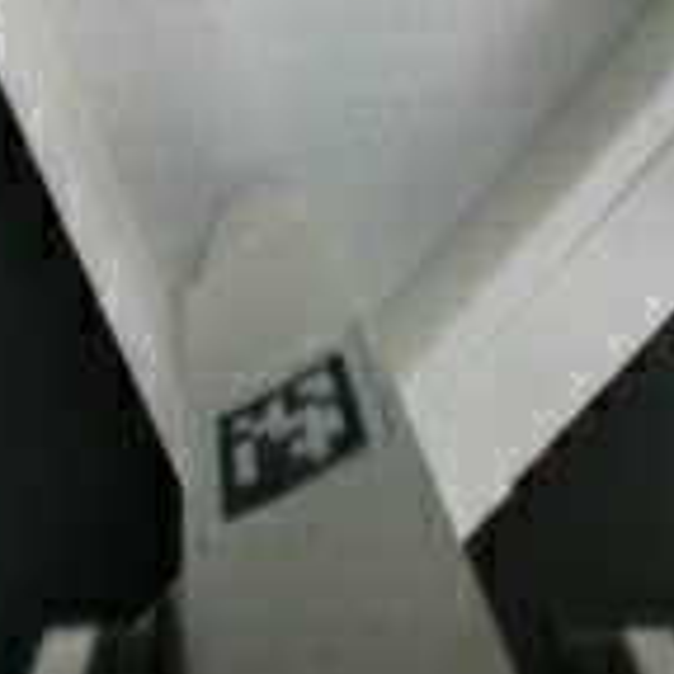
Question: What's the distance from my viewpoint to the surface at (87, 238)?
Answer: 15.0cm

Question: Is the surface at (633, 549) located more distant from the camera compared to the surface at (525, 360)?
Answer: Yep

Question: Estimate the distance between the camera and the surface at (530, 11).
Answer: 18.2cm

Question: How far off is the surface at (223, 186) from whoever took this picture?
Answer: 17.8cm

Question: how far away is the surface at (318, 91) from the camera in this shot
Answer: 17.8cm

